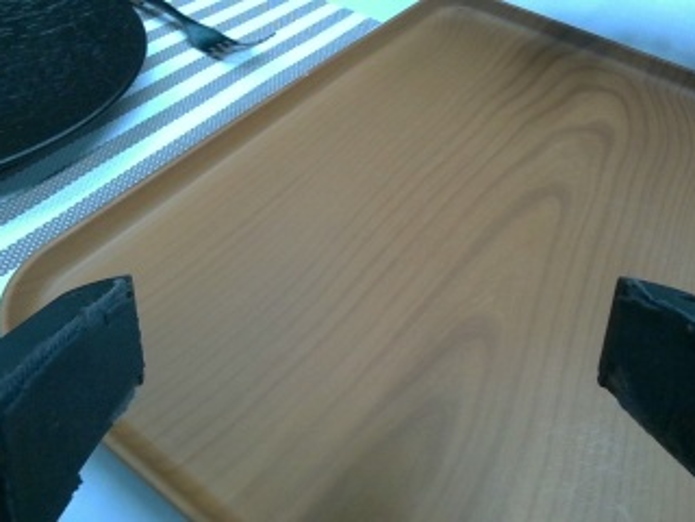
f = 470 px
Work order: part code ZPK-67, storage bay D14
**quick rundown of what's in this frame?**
An empty brown tray sits between two dark gripper fingers, with part of a black round dish and a fork on a striped placemat behind it.

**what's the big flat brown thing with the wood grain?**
It's a wood-grain tray with a raised rim and rounded corners.

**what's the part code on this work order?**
The part code is ZPK-67.

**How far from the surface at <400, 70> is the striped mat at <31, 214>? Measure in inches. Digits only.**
8.5

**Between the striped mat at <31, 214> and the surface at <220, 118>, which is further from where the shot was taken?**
surface at <220, 118>

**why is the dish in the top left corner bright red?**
It isn't red, the dish in the top left corner is black.

